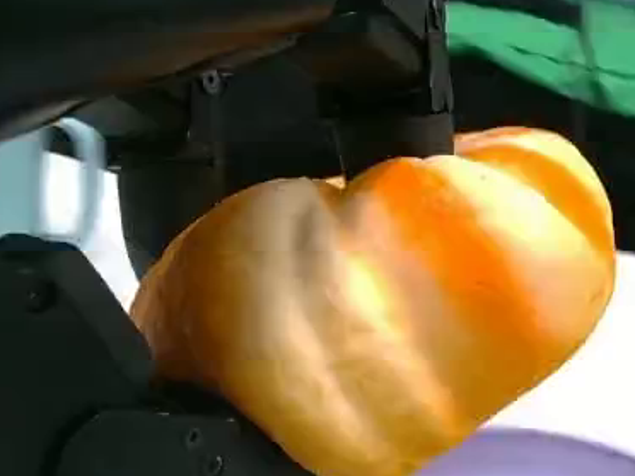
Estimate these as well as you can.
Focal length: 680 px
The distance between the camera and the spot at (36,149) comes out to 12.6 inches.
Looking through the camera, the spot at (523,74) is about 23.9 inches away.
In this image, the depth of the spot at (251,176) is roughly 22.9 inches.
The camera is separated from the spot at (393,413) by 3.8 inches.
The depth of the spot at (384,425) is 3.9 inches.
